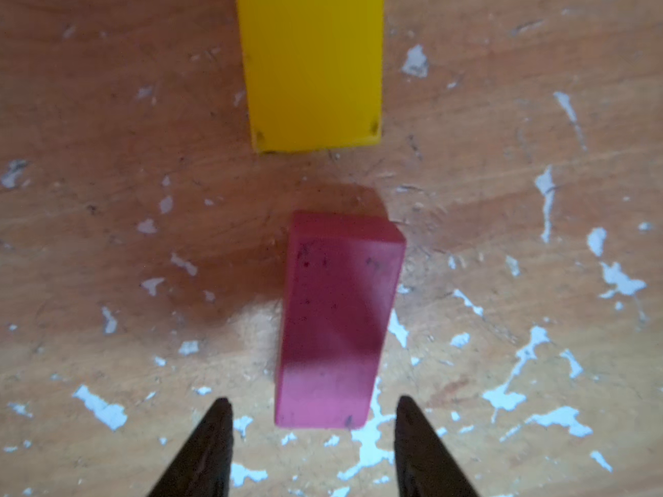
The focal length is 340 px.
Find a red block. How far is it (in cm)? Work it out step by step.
Location: (346, 252)
Edge pixels: (283, 318), (386, 327)
Size in the image = sqrt((386 - 283)**2 + (327 - 318)**2) = 103 px
Physical size ~ 2.6 cm
Distance = focal length * physical size / size in the image = 340 * 2.6 / 103 = 8.6 cm
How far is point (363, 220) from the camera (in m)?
0.09
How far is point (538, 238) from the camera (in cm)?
10.3
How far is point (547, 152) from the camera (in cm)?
9.3
